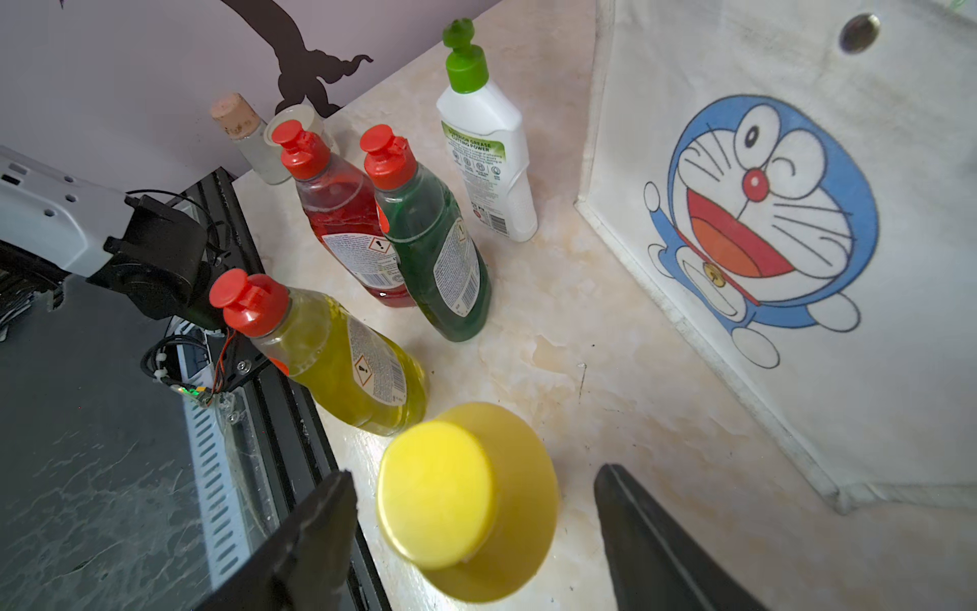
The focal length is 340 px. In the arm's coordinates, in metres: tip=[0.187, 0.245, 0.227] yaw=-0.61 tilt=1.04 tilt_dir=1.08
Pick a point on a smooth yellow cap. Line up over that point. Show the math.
Smooth yellow cap: pixel (435, 487)
Going straight down, the gripper lands at: (478, 489)
Error right in the image ≈ -0.004 m
Error up in the image ≈ -0.001 m
Image right, in the arm's axes = (cos(yaw), sin(yaw)) = (cos(-0.61), sin(-0.61)) = (0.820, -0.573)
Image up, in the arm's axes = (-sin(yaw), cos(yaw)) = (0.573, 0.820)
Move = error right · image right + error up · image up = -0.004 · (0.820, -0.573) + (-0.001) · (0.573, 0.820) = (-0.004, 0.001) m
Target = tip + move = (0.187, 0.245) + (-0.004, 0.001) = (0.183, 0.246) m
Length of the move = √((-0.004)² + 0.001²) = 0.004 m
Lined up before moving (within 0.02 m)? 0.004 < 0.02, so yes
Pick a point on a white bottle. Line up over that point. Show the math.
White bottle: pixel (480, 115)
Going straight down, the gripper lands at: (478, 489)
Error right in the image ≈ -0.011 m
Error up in the image ≈ 0.251 m
Image right, in the arm's axes = (cos(yaw), sin(yaw)) = (cos(-0.61), sin(-0.61)) = (0.820, -0.573)
Image up, in the arm's axes = (-sin(yaw), cos(yaw)) = (0.573, 0.820)
Move = error right · image right + error up · image up = -0.011 · (0.820, -0.573) + 0.251 · (0.573, 0.820) = (0.135, 0.212) m
Target = tip + move = (0.187, 0.245) + (0.135, 0.212) = (0.322, 0.457) m
Length of the move = √(0.135² + 0.212²) = 0.251 m
Lined up before moving (within 0.02 m)? 0.251 ≥ 0.02, so no
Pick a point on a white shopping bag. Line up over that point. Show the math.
White shopping bag: pixel (778, 187)
Going straight down, the gripper lands at: (478, 489)
Error right in the image ≈ 0.145 m
Error up in the image ≈ 0.127 m
Image right, in the arm's axes = (cos(yaw), sin(yaw)) = (cos(-0.61), sin(-0.61)) = (0.820, -0.573)
Image up, in the arm's axes = (-sin(yaw), cos(yaw)) = (0.573, 0.820)
Move = error right · image right + error up · image up = 0.145 · (0.820, -0.573) + 0.127 · (0.573, 0.820) = (0.192, 0.021) m
Target = tip + move = (0.187, 0.245) + (0.192, 0.021) = (0.379, 0.266) m
Length of the move = √(0.192² + 0.021²) = 0.193 m
Lined up before moving (within 0.02 m)? 0.193 ≥ 0.02, so no
